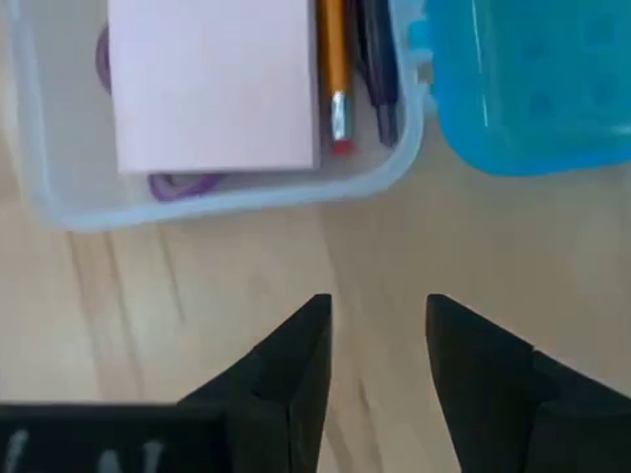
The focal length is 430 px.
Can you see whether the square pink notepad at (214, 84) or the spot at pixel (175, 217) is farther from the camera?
spot at pixel (175, 217)
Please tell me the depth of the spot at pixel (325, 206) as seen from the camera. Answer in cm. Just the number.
15.1
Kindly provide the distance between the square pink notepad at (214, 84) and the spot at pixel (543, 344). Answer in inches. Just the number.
5.3
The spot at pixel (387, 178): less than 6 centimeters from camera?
no
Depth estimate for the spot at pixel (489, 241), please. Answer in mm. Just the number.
134
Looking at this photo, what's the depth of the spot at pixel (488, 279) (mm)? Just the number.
134
